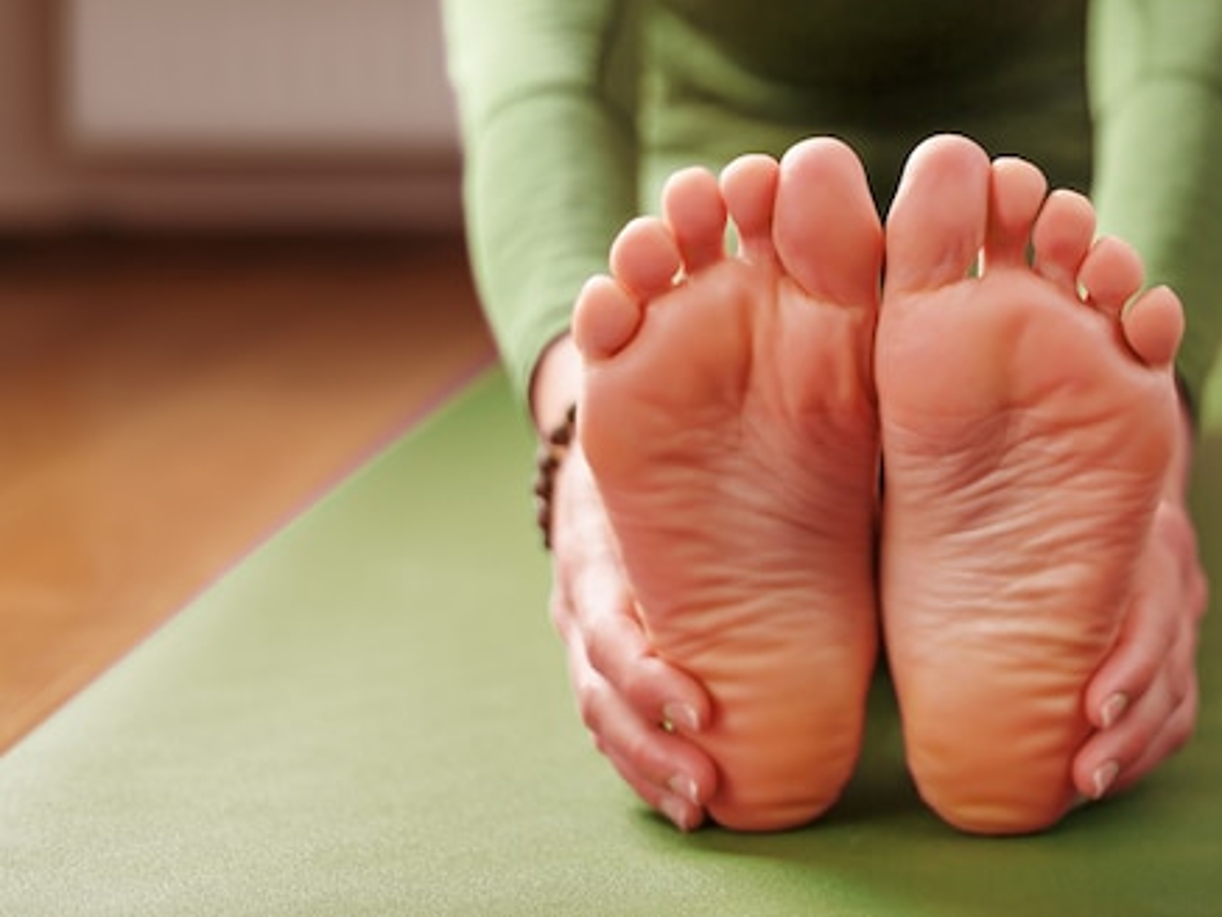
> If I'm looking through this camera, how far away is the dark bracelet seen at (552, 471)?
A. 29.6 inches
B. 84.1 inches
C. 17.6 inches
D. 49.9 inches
D. 49.9 inches
